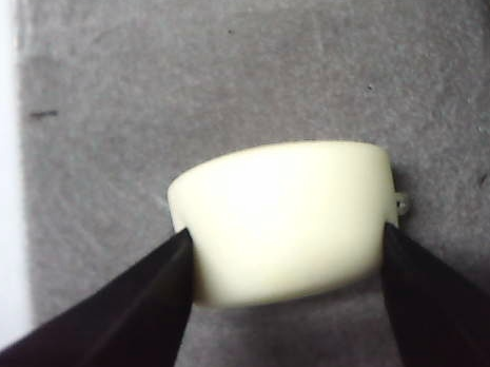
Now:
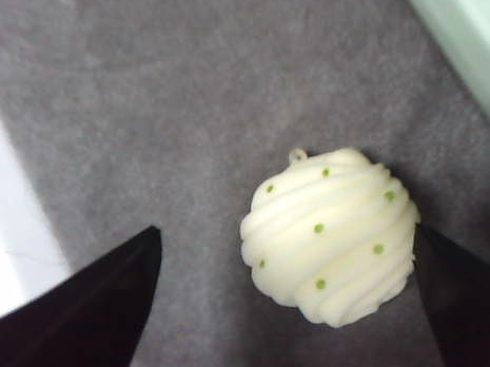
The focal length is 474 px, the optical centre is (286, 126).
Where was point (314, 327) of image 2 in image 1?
out of view
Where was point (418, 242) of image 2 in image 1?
on the gripper
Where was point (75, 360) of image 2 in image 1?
on the gripper
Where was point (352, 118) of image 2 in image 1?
out of view
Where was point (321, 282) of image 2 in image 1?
out of view
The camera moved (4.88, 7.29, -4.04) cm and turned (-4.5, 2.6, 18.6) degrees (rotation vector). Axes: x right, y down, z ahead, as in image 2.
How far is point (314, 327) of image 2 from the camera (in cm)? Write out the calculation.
Match in image 1: out of view, so can't triangulate
Depth by eye ≈ 16.2 cm
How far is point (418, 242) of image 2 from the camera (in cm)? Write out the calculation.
Match in image 1: it moves with the camera, so can't triangulate
Depth by eye ≈ 11.7 cm
